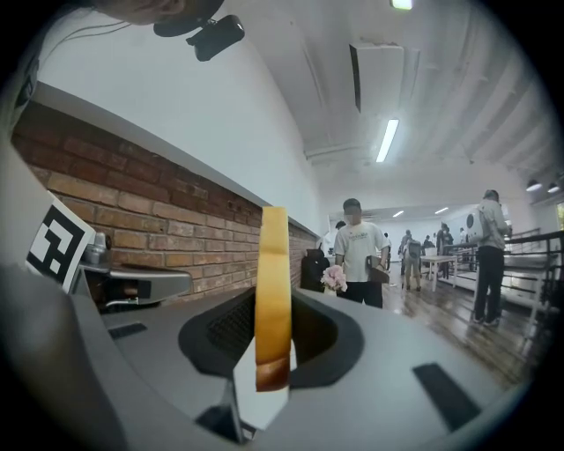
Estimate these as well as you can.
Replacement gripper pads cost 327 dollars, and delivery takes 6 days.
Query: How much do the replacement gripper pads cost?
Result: 327 dollars
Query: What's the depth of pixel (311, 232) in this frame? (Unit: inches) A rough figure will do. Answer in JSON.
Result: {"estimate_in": 86}
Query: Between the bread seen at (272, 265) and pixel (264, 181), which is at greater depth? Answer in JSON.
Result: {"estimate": "pixel (264, 181)"}
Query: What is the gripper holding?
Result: A yellow and brown piece that looks like bread
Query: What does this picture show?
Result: A wide fisheye view from a gripper in a bright room with a brick wall on the left, a long yellow and brown item in front, and several people standing in the background.
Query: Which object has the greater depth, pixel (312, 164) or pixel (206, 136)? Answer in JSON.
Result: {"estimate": "pixel (312, 164)"}
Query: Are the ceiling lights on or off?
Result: They are on.
